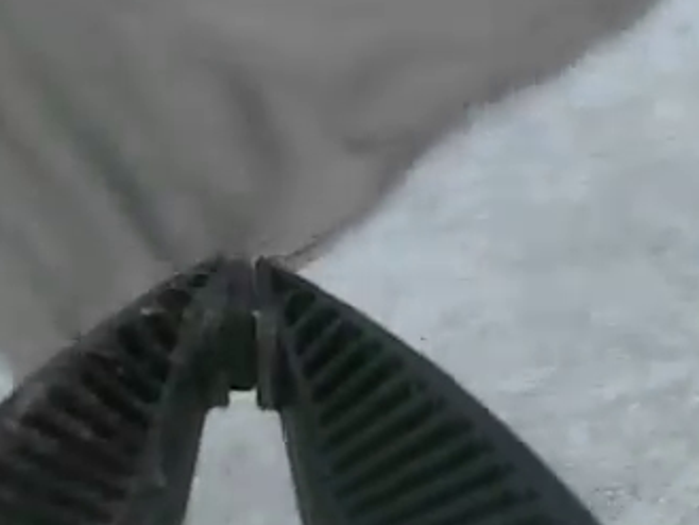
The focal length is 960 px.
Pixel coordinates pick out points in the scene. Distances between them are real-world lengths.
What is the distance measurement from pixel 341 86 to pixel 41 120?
74 mm

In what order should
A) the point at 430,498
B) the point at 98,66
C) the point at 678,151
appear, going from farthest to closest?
the point at 678,151, the point at 98,66, the point at 430,498

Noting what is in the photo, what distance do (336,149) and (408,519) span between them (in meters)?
0.16

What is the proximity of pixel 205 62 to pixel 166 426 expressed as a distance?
0.471 ft

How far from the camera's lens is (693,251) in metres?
0.28

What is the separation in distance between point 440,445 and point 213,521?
0.684 feet

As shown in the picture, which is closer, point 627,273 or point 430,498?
point 430,498

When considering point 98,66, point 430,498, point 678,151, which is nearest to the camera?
point 430,498

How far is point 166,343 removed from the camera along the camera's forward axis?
0.384ft

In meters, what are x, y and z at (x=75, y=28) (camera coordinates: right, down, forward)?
(-0.064, -0.055, 0.220)

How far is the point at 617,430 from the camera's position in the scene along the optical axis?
0.30 meters

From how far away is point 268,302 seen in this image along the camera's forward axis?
0.12 m

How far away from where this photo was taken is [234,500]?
0.29 metres

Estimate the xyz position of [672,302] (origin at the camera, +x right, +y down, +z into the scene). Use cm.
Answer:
(9.2, 1.1, 28.4)

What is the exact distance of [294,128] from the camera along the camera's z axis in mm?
241

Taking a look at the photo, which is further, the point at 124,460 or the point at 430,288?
the point at 430,288

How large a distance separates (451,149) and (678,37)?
0.07 m

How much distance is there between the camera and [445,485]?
3.68 inches

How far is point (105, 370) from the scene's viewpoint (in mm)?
107

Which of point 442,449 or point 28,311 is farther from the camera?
point 28,311

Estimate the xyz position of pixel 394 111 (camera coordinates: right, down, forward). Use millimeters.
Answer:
(11, -38, 243)

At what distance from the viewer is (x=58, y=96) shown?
0.23m
